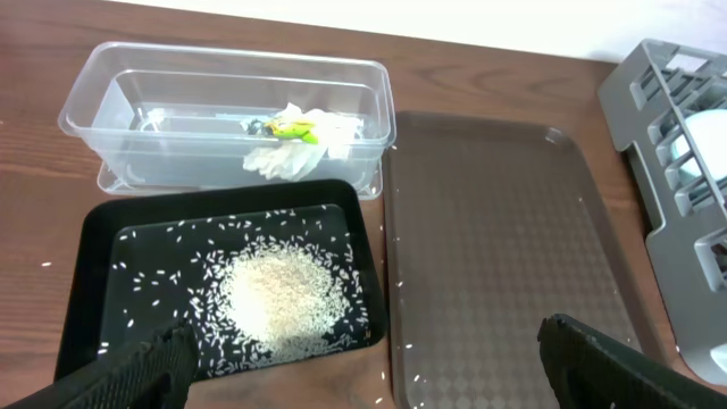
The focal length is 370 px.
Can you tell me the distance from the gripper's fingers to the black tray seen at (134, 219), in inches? 15 in.
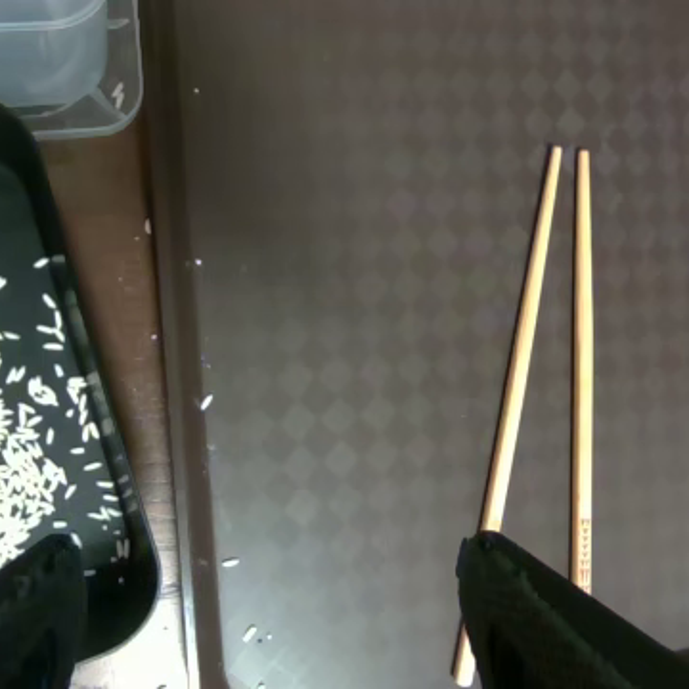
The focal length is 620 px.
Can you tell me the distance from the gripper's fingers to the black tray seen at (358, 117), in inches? 9 in.
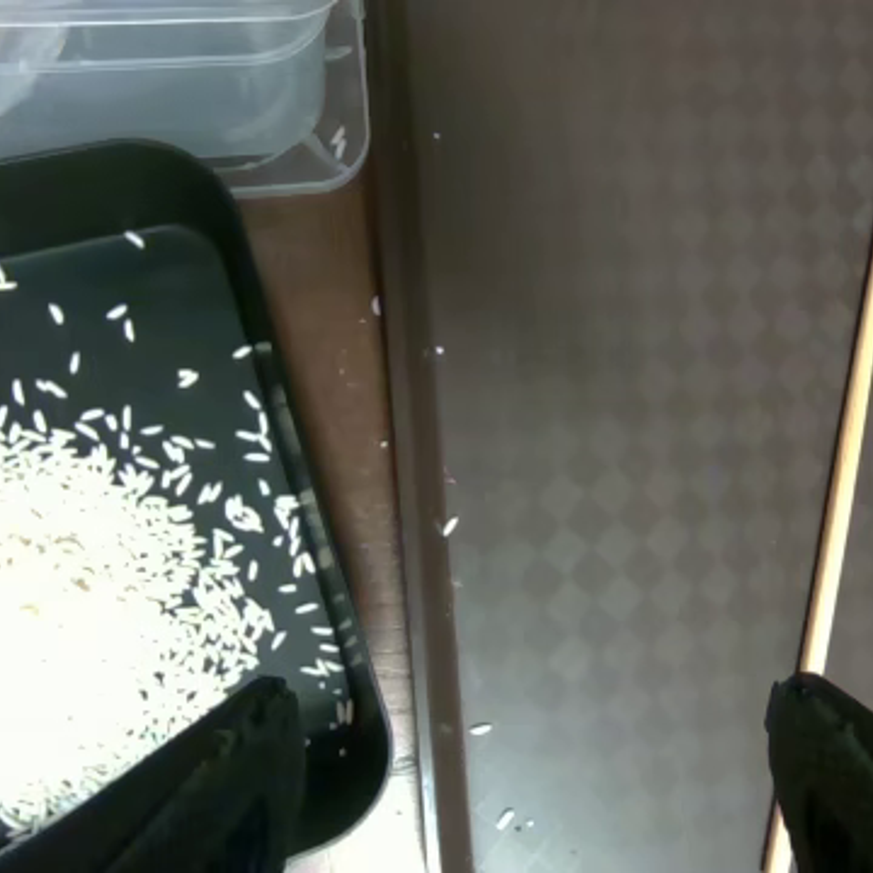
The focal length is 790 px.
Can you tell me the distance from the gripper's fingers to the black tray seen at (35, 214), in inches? 8 in.
